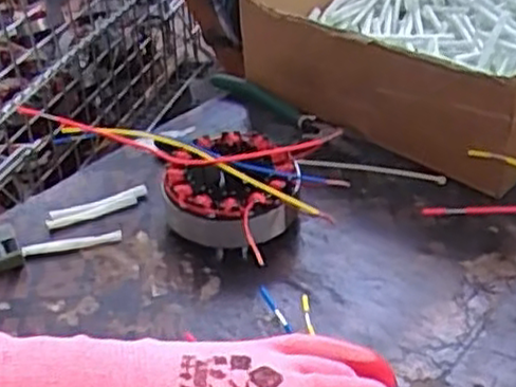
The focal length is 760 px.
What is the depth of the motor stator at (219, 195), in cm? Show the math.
Endpoints: (160, 186), (300, 186)
Actual size ≈ 9.1 cm
Size in the image = 300 − 160 = 140 px
Depth = focal length × actual size / size in the image = 760 × 9.1 / 140 = 49.4 cm
